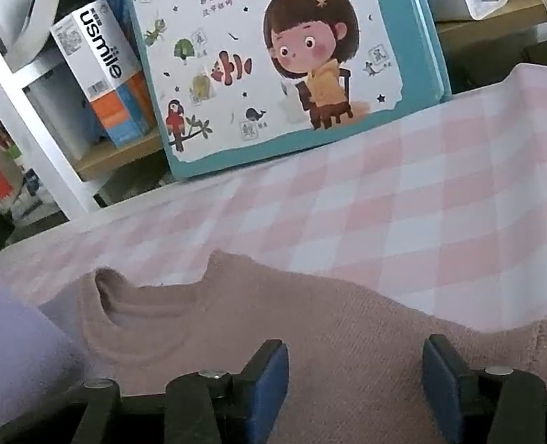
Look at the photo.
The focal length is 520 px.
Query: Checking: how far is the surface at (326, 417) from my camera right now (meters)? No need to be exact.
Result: 0.14 metres
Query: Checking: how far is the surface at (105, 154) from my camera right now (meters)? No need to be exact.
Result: 0.53 metres
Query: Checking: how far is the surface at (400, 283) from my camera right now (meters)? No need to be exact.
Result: 0.21 metres
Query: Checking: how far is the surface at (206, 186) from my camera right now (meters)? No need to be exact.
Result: 0.41 metres
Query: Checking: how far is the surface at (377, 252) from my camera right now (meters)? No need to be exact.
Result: 0.23 metres
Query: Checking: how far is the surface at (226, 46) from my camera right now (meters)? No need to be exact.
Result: 0.38 metres
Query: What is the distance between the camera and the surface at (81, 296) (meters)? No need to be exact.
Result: 0.31 metres
